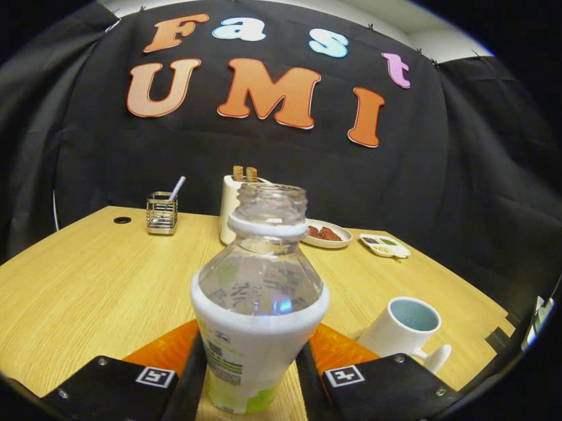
- Between the orange coaster at [338, 347] and the table at [85, 278], which is nearer the lens? Answer in a sentence.
- In this photo, of the table at [85, 278] and the orange coaster at [338, 347], the one closer to the camera is the orange coaster.
- How far off is the spot at pixel [296, 75] from whoever took this picture, in mm? Answer in a sentence.
- The distance between the lens and the spot at pixel [296, 75] is 674 millimetres.
- Which of the two, the bottle at [257, 312] or the spot at pixel [140, 195], is further from the camera? Answer in a sentence.
- Seen from the camera, of the bottle at [257, 312] and the spot at pixel [140, 195] the further one is the spot at pixel [140, 195].
- When you look at this photo, can you tell me which of the two, the spot at pixel [214, 202] or the spot at pixel [336, 311], is positioned farther away from the camera that took it? Answer in a sentence.
- Ranking the spot at pixel [214, 202] and the spot at pixel [336, 311] by depth, the farther comes out as the spot at pixel [214, 202].
- What distance is the spot at pixel [360, 118] from the camera at, in mm? Answer in a sentence.
- The distance between the lens and the spot at pixel [360, 118] is 776 millimetres.
- I'd like the distance from the camera to the spot at pixel [203, 321]. [mm] Answer in a sentence.
- The distance between the lens and the spot at pixel [203, 321] is 79 millimetres.
- Find the distance between the spot at pixel [401, 272] and the camera. [mm] Answer in a sentence.
- Relative to the camera, the spot at pixel [401, 272] sits at a depth of 453 millimetres.
